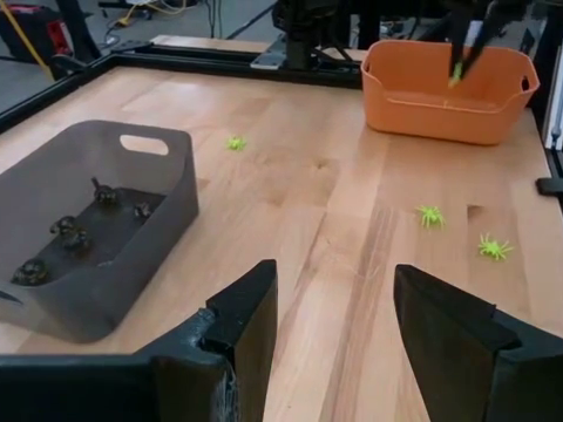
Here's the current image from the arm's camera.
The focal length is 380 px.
1. Depth reading at the spot at 282,122? A rough figure will do.
545 millimetres
2. The spot at 499,88 is how far from the camera? A rough figure will do.
518 millimetres
3. am i right that the spot at 150,184 is further from camera than the spot at 481,236
Yes or no?
yes
4. 700 millimetres: is the spot at 298,191 farther than that from the camera? Yes or no?
no
5. which is deeper the spot at 260,53 or the spot at 309,326
the spot at 260,53
6. Please estimate how far the spot at 260,53 lies from the spot at 499,88. A rough figure will do.
413 millimetres
